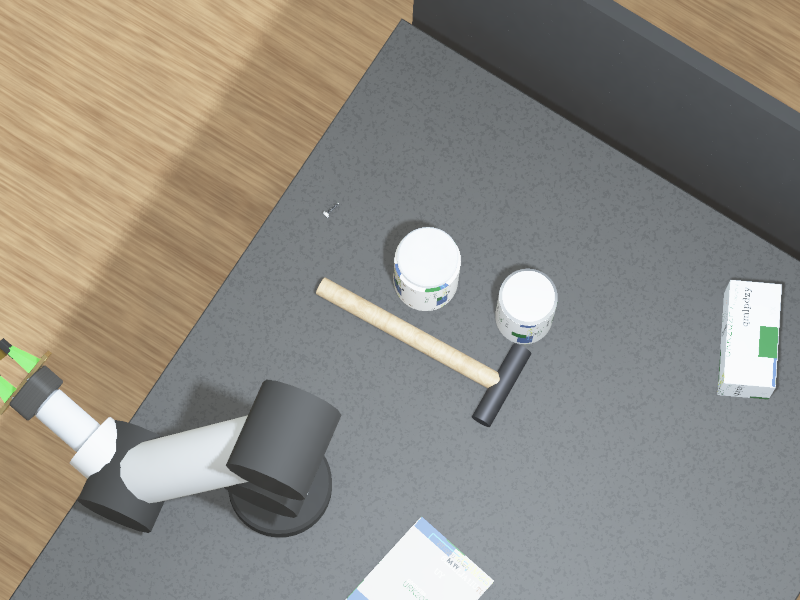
From the viewpoint of this photo, the can at 526,306 is 12.9 feet away.
The photo places the hammer at 437,349 at a depth of 13.1 feet.
The box at 749,339 has a depth from the camera of 13.0 feet.
The camera sees the jar at 426,269 at a depth of 12.9 feet.
The depth at point 299,459 is 11.9 feet.
Between point 222,505 and point 124,414, the one that lies farther from the camera is point 124,414.
